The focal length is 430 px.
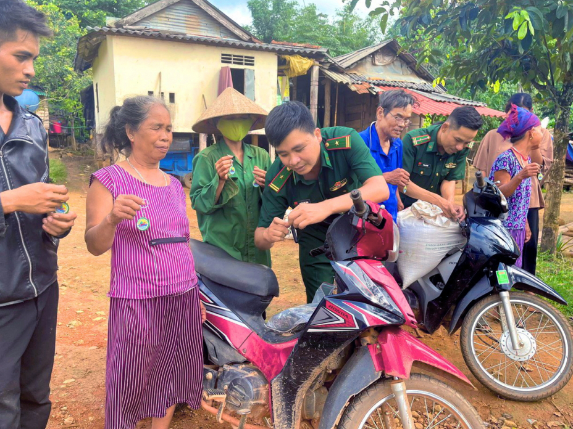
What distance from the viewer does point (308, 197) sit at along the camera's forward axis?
7.98ft

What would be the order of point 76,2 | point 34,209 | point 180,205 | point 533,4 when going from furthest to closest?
1. point 76,2
2. point 533,4
3. point 180,205
4. point 34,209

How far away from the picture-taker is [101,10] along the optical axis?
21573 millimetres

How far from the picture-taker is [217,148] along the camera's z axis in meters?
2.74

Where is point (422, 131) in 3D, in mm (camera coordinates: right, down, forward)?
(1087, -666, 3460)

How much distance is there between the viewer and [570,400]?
2.70m

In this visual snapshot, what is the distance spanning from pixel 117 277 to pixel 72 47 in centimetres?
1625

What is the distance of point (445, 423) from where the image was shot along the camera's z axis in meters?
2.42

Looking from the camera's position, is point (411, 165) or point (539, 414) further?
point (411, 165)

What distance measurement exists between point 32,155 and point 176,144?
36.9 feet

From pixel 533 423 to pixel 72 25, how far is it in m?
17.5

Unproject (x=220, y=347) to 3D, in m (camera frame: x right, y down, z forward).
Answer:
(-0.34, 0.69, 2.21)

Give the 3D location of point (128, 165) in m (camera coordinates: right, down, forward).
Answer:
(-0.73, -0.23, 1.99)

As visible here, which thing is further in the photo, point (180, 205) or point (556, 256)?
point (556, 256)

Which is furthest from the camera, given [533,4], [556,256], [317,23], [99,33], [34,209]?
[317,23]

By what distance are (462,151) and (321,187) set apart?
1581 millimetres

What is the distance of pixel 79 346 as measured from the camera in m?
3.49

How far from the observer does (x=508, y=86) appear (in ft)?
59.1

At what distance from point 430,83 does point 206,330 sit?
1623 cm

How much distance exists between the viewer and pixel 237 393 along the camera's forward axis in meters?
2.03

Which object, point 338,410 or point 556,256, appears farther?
point 556,256

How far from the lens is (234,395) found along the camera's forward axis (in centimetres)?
204

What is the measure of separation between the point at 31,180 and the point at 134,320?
724 mm
